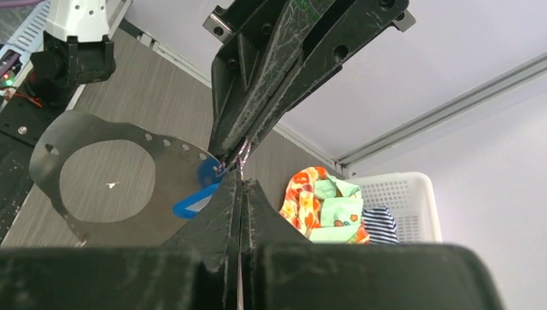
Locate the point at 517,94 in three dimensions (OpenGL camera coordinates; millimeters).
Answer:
(536, 134, -846)

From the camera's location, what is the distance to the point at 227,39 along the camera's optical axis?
8.59 inches

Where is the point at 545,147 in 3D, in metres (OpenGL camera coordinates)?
(0.528, 0.015, -0.752)

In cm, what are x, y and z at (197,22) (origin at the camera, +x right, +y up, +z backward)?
(-16.7, 28.9, -79.3)

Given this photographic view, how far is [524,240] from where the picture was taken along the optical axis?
2.325 feet

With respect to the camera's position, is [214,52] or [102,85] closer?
[102,85]

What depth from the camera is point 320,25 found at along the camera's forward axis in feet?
0.60

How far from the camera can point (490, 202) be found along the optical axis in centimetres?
78.2

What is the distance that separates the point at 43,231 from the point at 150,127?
25.7 cm

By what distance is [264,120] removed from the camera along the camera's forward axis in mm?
176

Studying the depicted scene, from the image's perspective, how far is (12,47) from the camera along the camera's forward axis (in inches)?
21.08

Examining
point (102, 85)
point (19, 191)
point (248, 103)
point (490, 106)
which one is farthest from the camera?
point (490, 106)

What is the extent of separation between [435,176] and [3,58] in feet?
2.93

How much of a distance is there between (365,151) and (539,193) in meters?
0.44

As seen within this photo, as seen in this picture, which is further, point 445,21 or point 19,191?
point 445,21

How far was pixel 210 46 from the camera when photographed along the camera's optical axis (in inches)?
33.05

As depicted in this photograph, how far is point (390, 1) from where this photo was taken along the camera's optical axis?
0.595 ft

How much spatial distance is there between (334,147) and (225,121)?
3.087 feet

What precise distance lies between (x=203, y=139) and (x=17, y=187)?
0.35m

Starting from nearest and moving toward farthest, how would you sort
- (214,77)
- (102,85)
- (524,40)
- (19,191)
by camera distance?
(214,77), (19,191), (102,85), (524,40)

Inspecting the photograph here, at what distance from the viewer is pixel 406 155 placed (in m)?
1.00

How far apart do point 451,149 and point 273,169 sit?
0.43 meters
